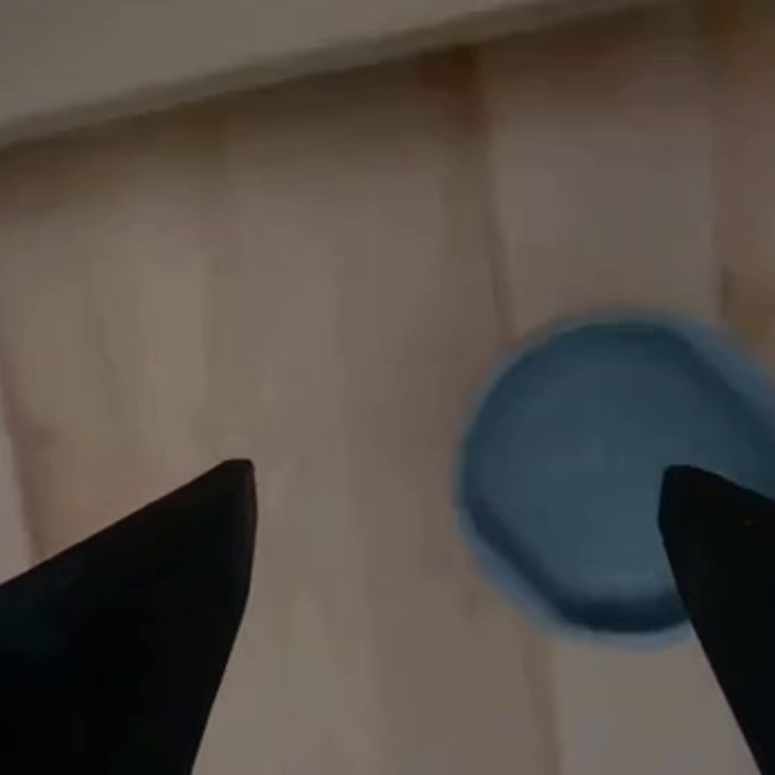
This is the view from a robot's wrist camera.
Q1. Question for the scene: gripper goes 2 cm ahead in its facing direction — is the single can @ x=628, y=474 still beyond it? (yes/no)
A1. Yes.

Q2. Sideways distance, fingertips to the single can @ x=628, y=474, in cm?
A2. right by 3.5

